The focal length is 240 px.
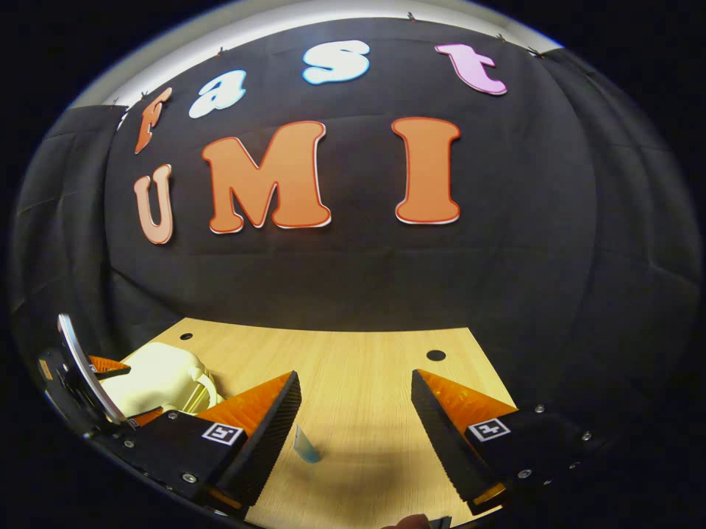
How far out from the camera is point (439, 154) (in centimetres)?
46.9

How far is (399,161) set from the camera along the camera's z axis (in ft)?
1.60

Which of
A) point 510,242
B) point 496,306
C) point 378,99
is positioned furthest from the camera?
point 496,306

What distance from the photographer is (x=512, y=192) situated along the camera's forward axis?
0.47 meters

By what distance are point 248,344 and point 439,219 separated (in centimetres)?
67.9

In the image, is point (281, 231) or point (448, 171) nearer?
point (448, 171)

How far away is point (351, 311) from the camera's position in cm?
66.2

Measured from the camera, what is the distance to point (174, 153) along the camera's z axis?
51.7cm

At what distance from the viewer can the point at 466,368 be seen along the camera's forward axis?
0.46 metres

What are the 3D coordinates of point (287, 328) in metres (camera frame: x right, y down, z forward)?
(-0.214, 0.237, 0.725)

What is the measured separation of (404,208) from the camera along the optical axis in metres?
0.53

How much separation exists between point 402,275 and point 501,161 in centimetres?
42.9

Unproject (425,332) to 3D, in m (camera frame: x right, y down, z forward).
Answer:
(0.214, 0.225, 0.648)

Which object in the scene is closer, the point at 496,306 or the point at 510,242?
the point at 510,242

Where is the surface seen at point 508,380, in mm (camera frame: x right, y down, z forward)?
(632, 520, 690)

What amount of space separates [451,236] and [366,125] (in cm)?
36.5

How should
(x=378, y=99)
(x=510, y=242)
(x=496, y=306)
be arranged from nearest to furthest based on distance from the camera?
(x=378, y=99), (x=510, y=242), (x=496, y=306)

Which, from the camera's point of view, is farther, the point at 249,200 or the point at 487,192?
the point at 249,200

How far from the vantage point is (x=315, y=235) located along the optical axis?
57.8 cm

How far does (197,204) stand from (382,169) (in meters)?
0.54

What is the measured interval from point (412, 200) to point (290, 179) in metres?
0.29

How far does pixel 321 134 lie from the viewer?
476 mm

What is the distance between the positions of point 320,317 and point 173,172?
720 mm
